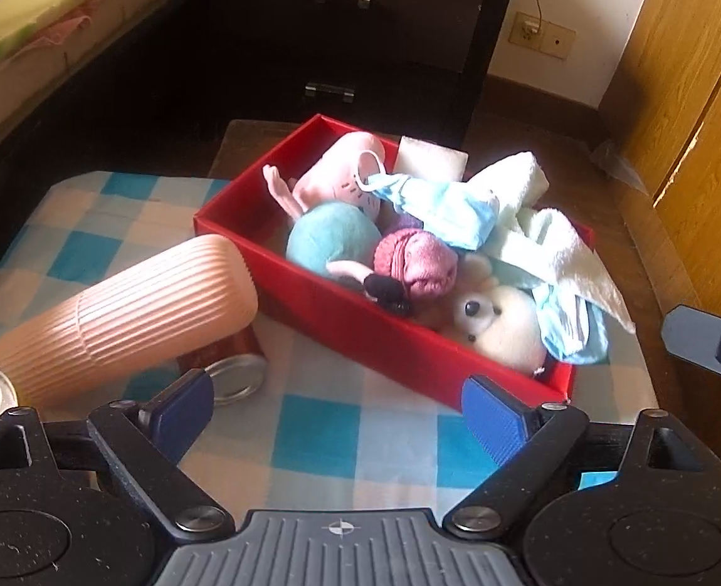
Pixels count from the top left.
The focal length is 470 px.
Next, the distance between the point @ (134, 320) and the spot at (81, 231). Give it in millimetres. No need to be exact.
209 mm.
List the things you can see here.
I can see an open box, soft toys, a face mask, a pale cloth, a ribbed peach-coloured cylinder, a can, a checked tablecloth, a wall socket, furniture and a gripper.
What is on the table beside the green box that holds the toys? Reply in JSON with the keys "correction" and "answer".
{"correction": "The box holding the toys is red, not green.", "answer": "A peach-coloured ribbed cylindrical object and a can are beside it."}
Distance, the red box @ (342, 313) to the spot at (71, 548) in millimetres? No need to be exact.
257 mm.
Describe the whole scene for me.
A gripper with blue pads reaches toward a table with a blue and white checked cloth. An open box on the table is filled with soft toys and cloth items, and a ribbed peach-coloured cylinder and a can are next to it. Behind the table are dark furniture, a wall socket and a wooden panel.
Say how far the spot at (119, 197) is from the spot at (694, 88). Give it in millimetres. No need to be exact.
1017 mm.
